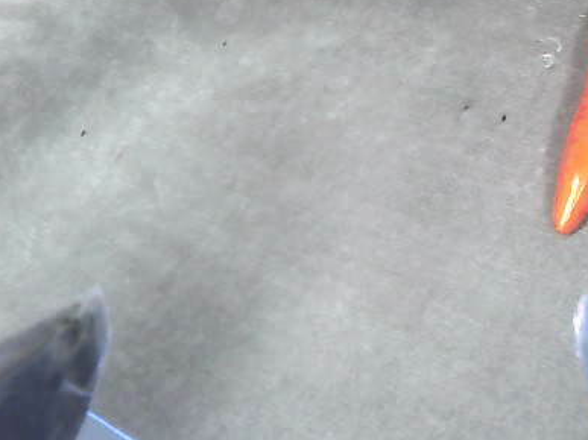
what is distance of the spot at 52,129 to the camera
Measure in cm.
52.4 cm
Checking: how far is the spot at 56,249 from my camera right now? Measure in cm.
47.2 cm
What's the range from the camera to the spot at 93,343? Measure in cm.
12.5 cm
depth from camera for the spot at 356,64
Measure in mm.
449 mm
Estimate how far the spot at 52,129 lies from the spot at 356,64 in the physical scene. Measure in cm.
23.6 cm
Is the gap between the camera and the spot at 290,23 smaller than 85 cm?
yes
